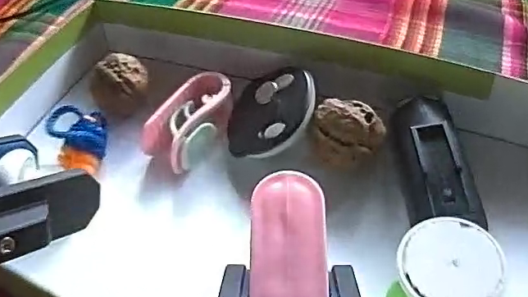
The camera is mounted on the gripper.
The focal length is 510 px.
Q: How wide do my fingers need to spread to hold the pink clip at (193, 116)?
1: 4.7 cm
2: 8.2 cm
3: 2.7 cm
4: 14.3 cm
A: 3
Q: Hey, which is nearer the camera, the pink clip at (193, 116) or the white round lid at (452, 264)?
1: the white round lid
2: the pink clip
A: 1
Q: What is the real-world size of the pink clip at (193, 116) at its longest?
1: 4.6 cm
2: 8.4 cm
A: 1
